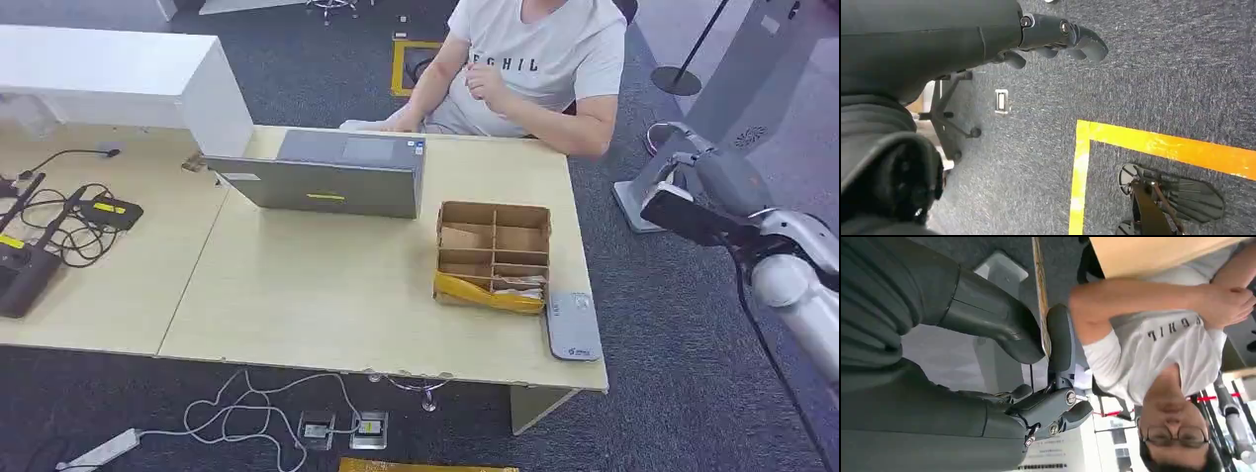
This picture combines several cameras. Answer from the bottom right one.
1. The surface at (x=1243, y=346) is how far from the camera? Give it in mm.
2086
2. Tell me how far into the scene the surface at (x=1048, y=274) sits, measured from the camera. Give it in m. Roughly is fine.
1.53
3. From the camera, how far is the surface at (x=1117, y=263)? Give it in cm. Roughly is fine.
46
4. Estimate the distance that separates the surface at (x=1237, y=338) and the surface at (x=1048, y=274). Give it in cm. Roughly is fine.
206
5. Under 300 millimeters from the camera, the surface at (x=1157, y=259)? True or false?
False
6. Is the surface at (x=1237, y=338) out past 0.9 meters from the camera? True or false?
True
